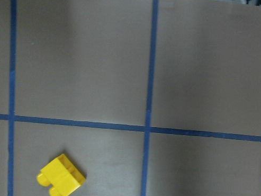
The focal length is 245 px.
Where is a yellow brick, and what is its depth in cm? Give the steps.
Position in the image: (60, 177)
Endpoints: (47, 163), (72, 192)
Size in the image = sqrt((72 - 47)^2 + (192 - 163)^2) = 38 px
True size: about 6.3 cm
Distance = focal length * true size / size in the image = 245 * 6.3 / 38 = 40.6 cm
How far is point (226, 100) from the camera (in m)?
0.45
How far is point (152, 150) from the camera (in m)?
0.45
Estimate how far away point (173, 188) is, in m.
0.46
